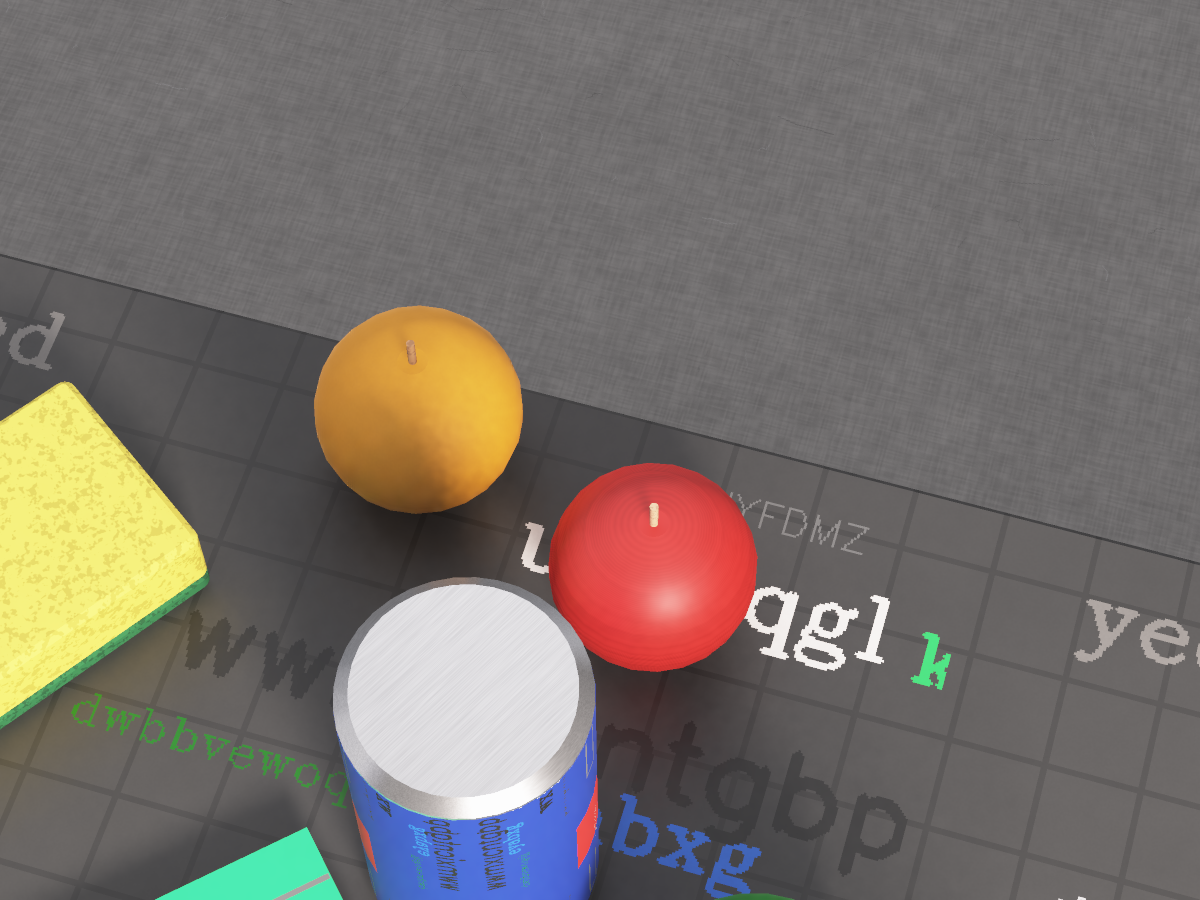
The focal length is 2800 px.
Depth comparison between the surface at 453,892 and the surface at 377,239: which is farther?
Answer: The surface at 377,239 is further away.
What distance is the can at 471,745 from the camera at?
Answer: That's 691 millimetres.
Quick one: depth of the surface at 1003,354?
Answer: It's roughly 1783 millimetres from the lens.
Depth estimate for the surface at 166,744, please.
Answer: 823 millimetres.
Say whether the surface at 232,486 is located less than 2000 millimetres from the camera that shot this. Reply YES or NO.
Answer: YES
